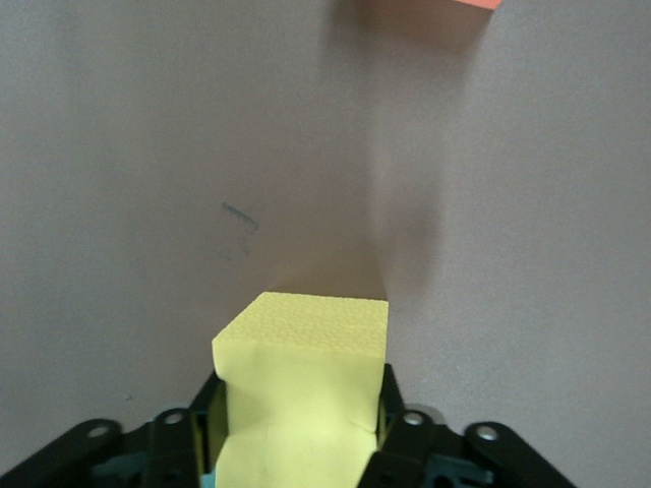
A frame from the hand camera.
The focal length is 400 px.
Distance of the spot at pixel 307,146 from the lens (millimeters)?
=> Measured from the camera, the spot at pixel 307,146 is 175 millimeters away.
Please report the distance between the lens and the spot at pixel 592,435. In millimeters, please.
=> Along the camera's viewing axis, the spot at pixel 592,435 is 181 millimeters out.
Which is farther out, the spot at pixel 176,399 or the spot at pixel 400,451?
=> Out of the spot at pixel 176,399 and the spot at pixel 400,451, the one further from the camera is the spot at pixel 176,399.
